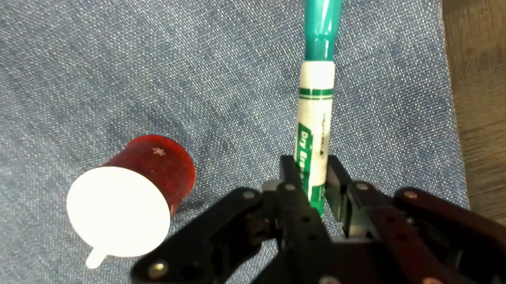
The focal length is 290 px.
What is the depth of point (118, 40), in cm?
29.4
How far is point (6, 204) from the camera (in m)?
0.376
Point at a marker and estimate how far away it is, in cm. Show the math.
Position in the image: (318, 126)
Edge pixels: (298, 104), (331, 107)
Span in pixels = √((331 − 298)² + (107 − 104)²) = 33 px
Real span ≈ 1.7 cm
Distance = focal length × real span / span in pixels = 290 × 1.7 / 33 = 14.9 cm
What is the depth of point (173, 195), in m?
0.269
